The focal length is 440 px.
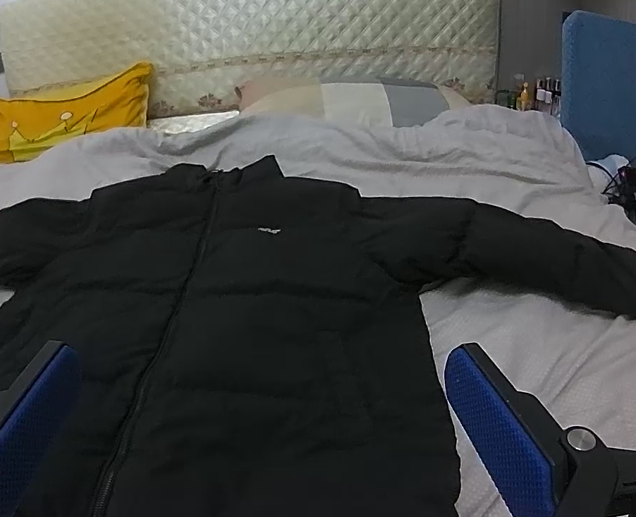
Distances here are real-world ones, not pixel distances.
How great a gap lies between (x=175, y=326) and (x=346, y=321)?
0.614 ft

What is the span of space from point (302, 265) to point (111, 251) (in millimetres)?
282

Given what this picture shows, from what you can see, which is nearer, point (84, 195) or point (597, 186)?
point (84, 195)

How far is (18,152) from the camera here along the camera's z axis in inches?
39.67

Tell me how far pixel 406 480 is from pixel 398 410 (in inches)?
2.93

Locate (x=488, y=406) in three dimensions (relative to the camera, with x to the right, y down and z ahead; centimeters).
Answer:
(4.2, 3.6, 9.4)

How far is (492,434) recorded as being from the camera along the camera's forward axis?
3.58 inches

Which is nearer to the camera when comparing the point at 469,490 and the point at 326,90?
the point at 469,490

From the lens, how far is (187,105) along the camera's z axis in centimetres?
129.6

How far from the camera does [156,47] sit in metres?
1.184

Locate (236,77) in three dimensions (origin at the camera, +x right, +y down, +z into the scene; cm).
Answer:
(-24.8, -56.7, 126.2)

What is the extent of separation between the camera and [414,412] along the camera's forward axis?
0.369 meters

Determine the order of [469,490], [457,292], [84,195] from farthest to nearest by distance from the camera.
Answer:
[84,195], [457,292], [469,490]

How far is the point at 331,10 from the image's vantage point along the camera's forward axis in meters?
1.160

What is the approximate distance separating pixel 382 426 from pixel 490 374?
0.283 m

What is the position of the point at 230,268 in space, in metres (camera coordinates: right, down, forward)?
(-0.112, 0.013, 0.552)

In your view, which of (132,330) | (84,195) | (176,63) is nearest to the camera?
(132,330)

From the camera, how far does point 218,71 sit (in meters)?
1.247

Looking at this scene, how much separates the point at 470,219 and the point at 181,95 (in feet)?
3.499

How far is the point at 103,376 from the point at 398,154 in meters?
0.702

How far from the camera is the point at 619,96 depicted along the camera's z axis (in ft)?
3.076

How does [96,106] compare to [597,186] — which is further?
[96,106]

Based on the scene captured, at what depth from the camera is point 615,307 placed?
489mm
